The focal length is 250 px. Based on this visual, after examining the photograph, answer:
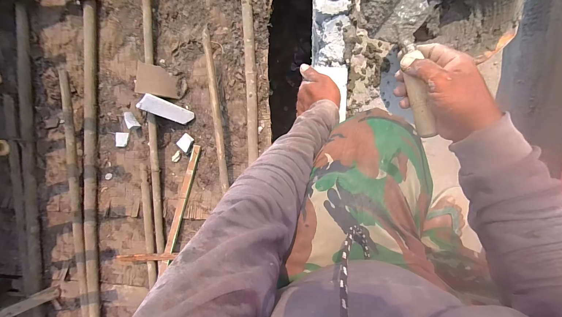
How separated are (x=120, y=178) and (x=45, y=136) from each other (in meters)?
0.47

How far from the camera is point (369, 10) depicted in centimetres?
39.0

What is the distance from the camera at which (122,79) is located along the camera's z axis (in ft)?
4.48

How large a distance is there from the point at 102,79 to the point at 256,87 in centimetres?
86.6

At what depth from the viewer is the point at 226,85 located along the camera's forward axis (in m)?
1.29

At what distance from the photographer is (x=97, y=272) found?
141.1 cm

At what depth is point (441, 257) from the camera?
63.7 cm

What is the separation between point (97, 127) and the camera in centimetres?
135.6

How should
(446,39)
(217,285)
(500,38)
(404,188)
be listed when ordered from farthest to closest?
1. (446,39)
2. (500,38)
3. (404,188)
4. (217,285)

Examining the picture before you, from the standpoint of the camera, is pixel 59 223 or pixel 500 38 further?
pixel 59 223

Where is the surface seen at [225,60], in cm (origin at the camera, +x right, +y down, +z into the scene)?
(-28.1, -49.3, 127.0)

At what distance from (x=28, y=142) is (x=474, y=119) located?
201.7 centimetres

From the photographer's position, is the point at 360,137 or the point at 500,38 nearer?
the point at 360,137

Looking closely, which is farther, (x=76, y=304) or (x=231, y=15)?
(x=76, y=304)

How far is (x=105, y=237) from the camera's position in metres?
1.40

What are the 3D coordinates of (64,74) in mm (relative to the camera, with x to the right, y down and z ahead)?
(-1103, -425, 1275)

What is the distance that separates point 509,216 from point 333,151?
0.739 ft

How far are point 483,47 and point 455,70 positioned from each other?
15.00 inches

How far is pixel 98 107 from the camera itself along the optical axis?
4.454 feet

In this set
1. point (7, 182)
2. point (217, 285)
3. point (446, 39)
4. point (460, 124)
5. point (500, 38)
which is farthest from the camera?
point (7, 182)

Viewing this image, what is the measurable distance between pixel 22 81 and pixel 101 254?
1075 mm

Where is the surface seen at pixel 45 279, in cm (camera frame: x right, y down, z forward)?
(-134.8, 68.8, 143.3)

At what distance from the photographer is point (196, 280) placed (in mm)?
223
